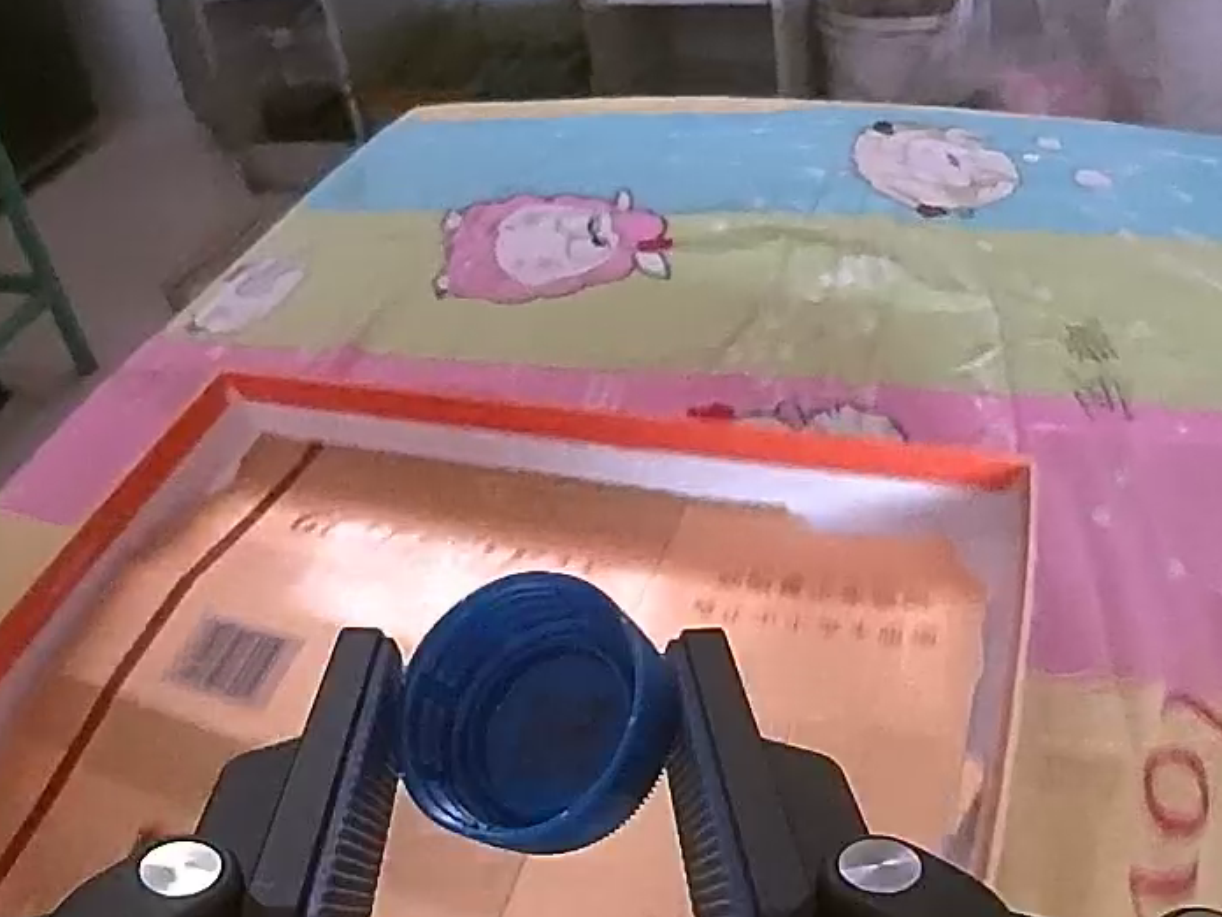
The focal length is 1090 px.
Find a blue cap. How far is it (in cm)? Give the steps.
Pixel: (536, 733)
Endpoints: (493, 846), (581, 581)
Apparent span = sqrt((581 - 493)^2 + (846 - 581)^2) = 279 px
Real span ≈ 3.1 cm
Depth = focal length * real span / apparent span = 1090 * 3.1 / 279 = 12.1 cm
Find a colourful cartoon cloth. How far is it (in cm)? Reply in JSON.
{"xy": [1082, 297], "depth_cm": 41.6}
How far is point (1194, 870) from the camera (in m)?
0.216
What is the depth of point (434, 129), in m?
0.677
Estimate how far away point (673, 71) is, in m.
1.821
